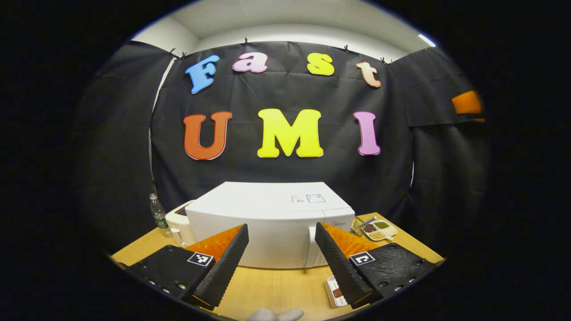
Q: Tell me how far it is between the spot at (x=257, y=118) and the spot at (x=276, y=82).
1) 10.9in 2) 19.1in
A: 1)
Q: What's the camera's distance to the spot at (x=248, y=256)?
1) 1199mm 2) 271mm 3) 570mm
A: 2)
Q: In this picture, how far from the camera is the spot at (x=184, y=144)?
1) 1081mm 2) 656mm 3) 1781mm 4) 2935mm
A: 2)
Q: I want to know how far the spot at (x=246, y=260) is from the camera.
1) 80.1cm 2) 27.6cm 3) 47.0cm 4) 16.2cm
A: 2)
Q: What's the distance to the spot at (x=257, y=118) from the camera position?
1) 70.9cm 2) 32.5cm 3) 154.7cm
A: 1)
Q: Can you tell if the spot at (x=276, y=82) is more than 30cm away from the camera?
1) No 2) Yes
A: 2)
